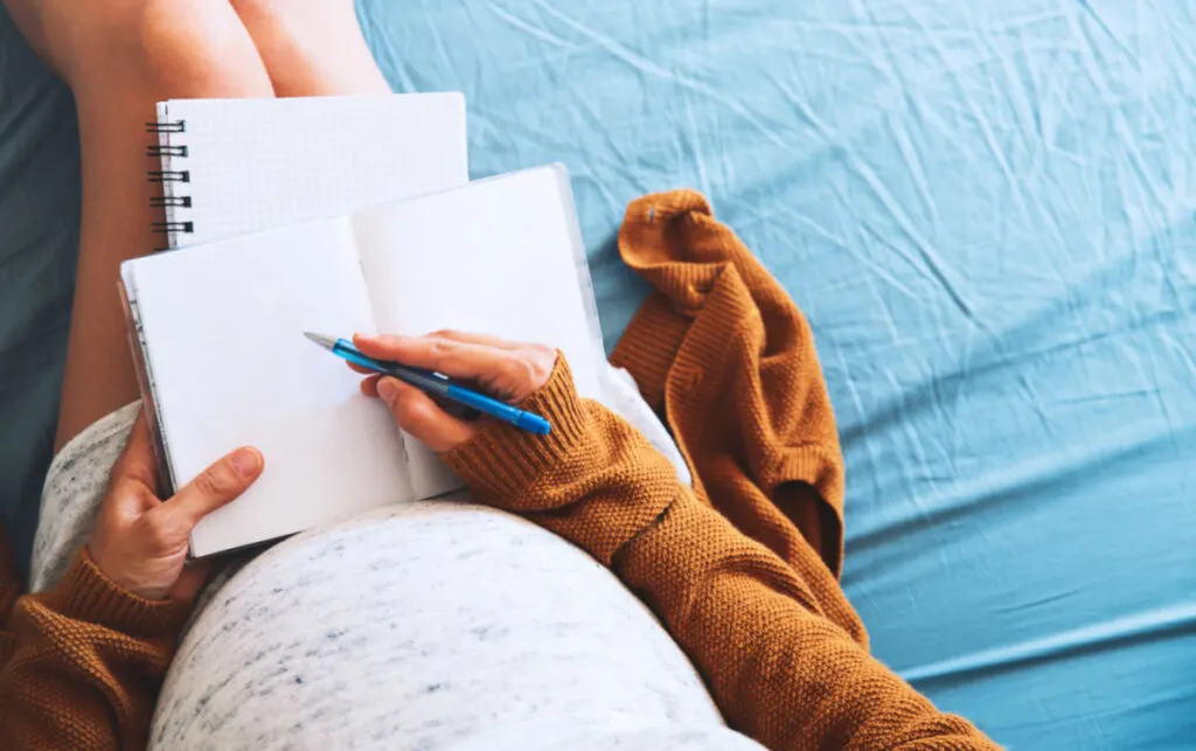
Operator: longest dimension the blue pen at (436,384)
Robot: 13.8 cm
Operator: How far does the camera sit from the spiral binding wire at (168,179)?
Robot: 77.8 cm
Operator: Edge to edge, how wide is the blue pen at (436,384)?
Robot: 1.0 cm
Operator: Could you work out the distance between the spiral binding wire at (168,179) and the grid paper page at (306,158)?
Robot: 7.8 cm
